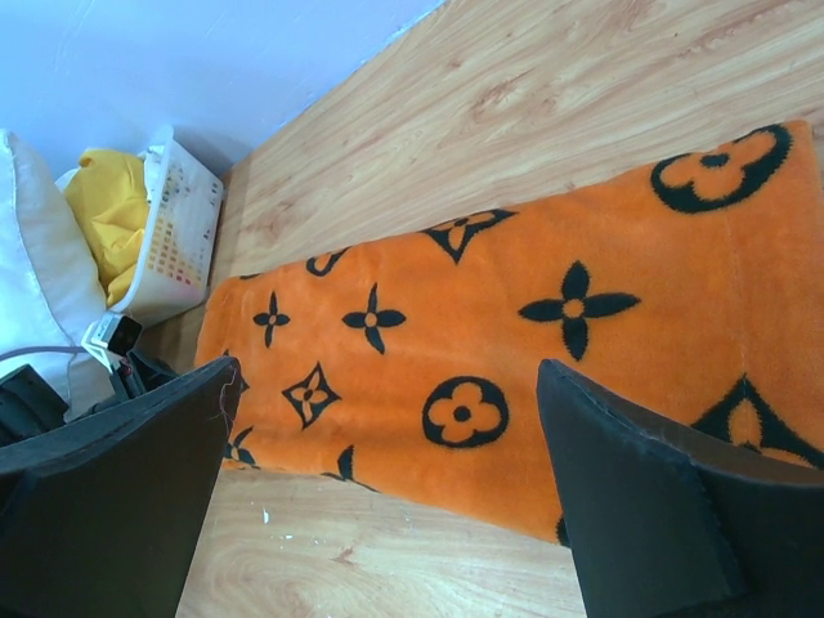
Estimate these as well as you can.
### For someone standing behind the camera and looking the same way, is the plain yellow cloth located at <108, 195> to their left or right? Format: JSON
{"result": "left"}

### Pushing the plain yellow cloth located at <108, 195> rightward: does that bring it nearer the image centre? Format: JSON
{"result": "yes"}

